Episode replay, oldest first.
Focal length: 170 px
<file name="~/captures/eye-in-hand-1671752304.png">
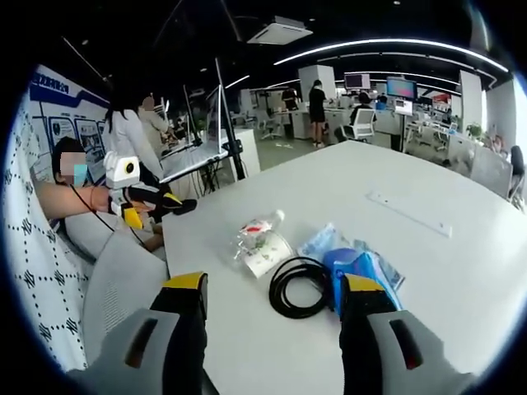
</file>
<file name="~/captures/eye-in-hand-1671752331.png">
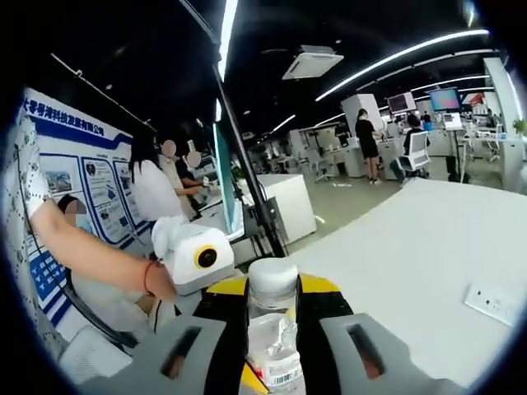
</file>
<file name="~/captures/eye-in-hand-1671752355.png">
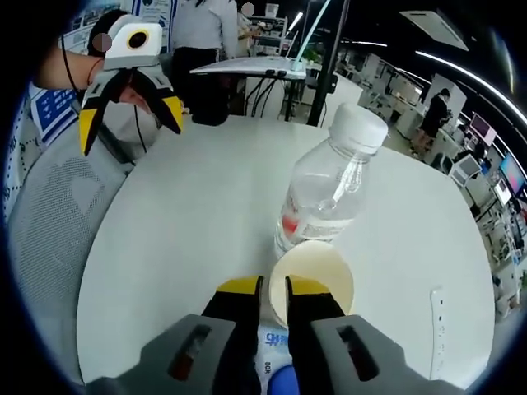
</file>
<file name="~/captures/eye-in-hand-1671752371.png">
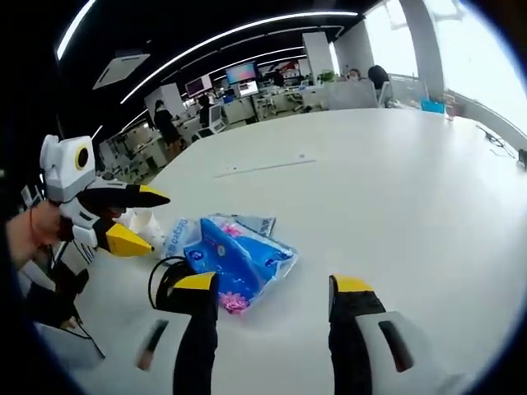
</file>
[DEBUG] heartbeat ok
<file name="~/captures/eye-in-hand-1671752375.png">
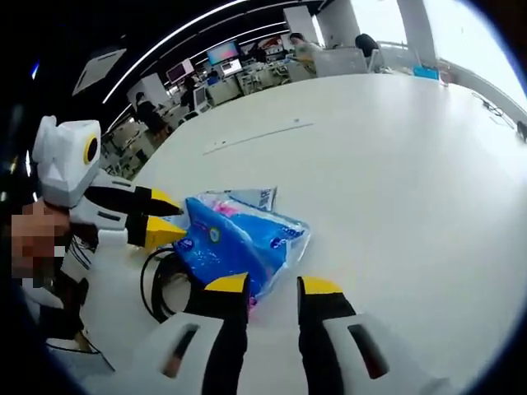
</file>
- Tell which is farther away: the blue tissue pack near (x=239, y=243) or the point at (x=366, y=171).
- the point at (x=366, y=171)
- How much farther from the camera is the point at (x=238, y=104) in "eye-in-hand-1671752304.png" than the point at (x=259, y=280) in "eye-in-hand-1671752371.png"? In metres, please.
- 4.7 m
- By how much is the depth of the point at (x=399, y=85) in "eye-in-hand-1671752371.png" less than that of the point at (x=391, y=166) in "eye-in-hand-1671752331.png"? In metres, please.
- 1.6 m
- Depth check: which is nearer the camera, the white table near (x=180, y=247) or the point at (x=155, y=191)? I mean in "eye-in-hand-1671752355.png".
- the white table near (x=180, y=247)
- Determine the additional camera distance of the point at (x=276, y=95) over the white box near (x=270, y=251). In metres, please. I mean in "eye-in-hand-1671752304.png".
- 4.6 m
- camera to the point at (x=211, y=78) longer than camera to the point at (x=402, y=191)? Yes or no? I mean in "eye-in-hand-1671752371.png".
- yes
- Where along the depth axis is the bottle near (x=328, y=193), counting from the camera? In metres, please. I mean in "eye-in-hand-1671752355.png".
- 0.1 m
